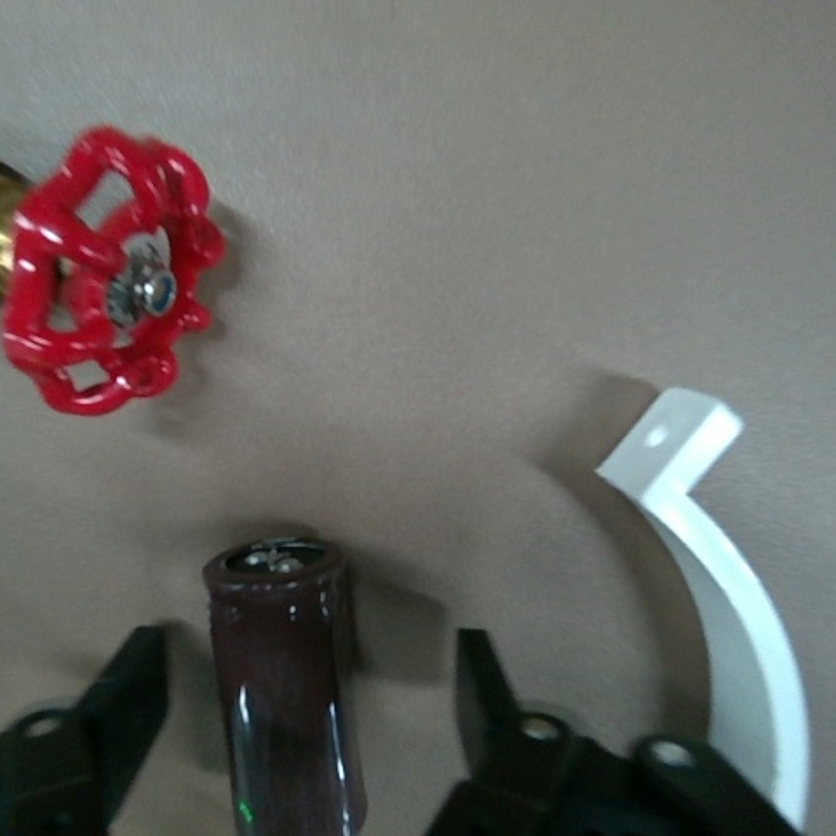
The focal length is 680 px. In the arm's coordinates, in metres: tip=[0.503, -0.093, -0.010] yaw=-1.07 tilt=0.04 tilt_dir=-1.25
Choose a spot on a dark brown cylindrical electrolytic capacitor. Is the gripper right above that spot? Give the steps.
Dark brown cylindrical electrolytic capacitor: at (286, 669)
Where the gripper would land: (309, 680)
Error right in the picture ≈ -0.003 m
Error up in the picture ≈ 0.019 m
Picture right, in the arm's axes = (cos(yaw), sin(yaw)) = (cos(-1.07), sin(-1.07)) = (0.480, -0.877)
Picture up, in the arm's axes = (-sin(yaw), cos(yaw)) = (0.877, 0.480)
Move = error right × picture right + error up × picture up = -0.003 × (0.480, -0.877) + 0.019 × (0.877, 0.480) = (0.015, 0.012) m
Goal = tip + move = (0.503, -0.093) + (0.015, 0.012) = (0.518, -0.081) m
Distance to move = √(0.015² + 0.012²) = 0.019 m
Lined up (within 0.02 m)? 0.019 < 0.02, so yes
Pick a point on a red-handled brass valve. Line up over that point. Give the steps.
Red-handled brass valve: at (70, 262)
Where the gripper would land: (309, 680)
Error right in the picture ≈ -0.033 m
Error up in the picture ≈ 0.093 m
Picture right, in the arm's axes = (cos(yaw), sin(yaw)) = (cos(-1.07), sin(-1.07)) = (0.480, -0.877)
Picture up, in the arm's axes = (-sin(yaw), cos(yaw)) = (0.877, 0.480)
Move = error right × picture right + error up × picture up = -0.033 × (0.480, -0.877) + 0.093 × (0.877, 0.480) = (0.066, 0.074) m
Goal = tip + move = (0.503, -0.093) + (0.066, 0.074) = (0.569, -0.019) m
Distance to move = √(0.066² + 0.074²) = 0.099 m
Lined up before the move (within 0.02 m)? 0.099 ≥ 0.02, so no
